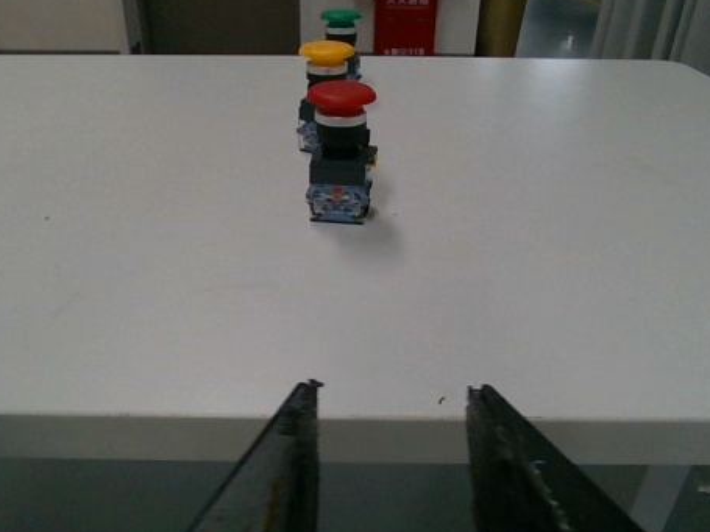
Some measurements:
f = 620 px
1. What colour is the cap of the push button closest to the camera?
Red
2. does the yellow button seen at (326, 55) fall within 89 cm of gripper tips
Yes
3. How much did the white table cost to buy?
The photo can't tell me what the table cost.
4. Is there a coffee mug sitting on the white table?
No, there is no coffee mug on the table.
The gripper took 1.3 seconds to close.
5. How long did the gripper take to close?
1.3 seconds
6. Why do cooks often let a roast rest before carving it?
Resting helps the meat hold on to its juices when it is sliced.
